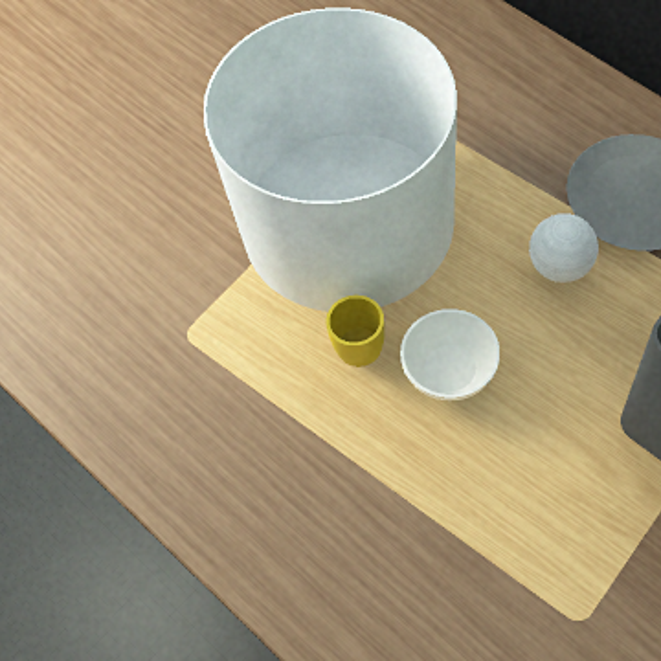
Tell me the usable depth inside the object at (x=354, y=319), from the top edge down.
1.9 inches.

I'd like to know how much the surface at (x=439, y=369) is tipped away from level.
0°.

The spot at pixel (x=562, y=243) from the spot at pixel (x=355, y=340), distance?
8.2 inches.

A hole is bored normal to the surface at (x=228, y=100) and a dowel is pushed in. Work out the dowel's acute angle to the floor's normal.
90°.

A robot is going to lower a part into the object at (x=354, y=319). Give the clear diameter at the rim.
1.8 inches.

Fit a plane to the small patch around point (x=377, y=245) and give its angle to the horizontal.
89°.

